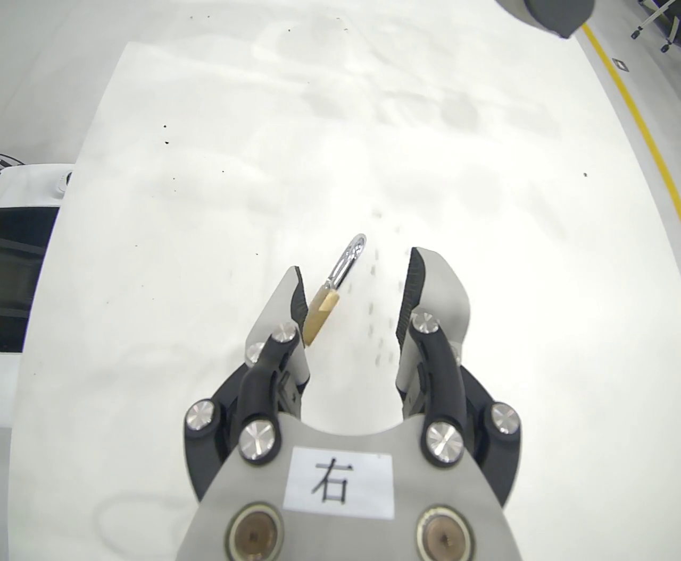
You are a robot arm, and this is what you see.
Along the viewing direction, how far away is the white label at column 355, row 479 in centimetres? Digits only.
5.0
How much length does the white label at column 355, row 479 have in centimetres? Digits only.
2.2
